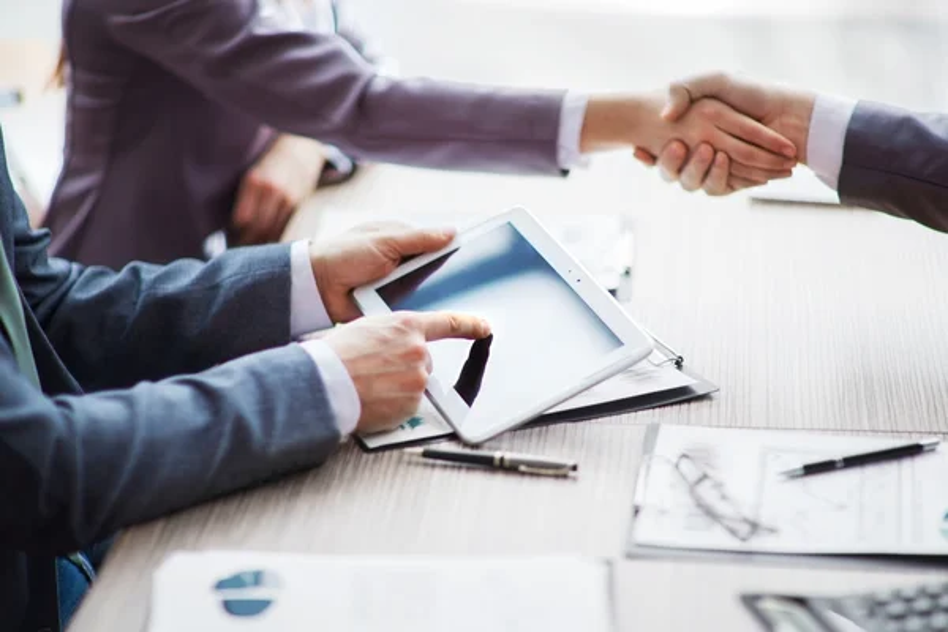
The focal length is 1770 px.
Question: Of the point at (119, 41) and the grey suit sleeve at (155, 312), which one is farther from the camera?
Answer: The point at (119, 41).

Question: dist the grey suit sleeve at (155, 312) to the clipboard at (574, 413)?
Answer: About 1.2 ft, straight-line.

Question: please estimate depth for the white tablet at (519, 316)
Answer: Somewhere near 4.7 ft.

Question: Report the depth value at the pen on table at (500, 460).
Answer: About 4.4 ft from the camera.

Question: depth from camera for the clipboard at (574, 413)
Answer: Its depth is about 4.5 ft.

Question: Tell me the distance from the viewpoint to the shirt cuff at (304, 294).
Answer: About 4.9 ft from the camera.

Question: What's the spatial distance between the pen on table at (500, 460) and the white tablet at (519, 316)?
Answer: Around 0.5 ft, point to point.

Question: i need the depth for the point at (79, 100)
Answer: I'd estimate 5.9 ft.

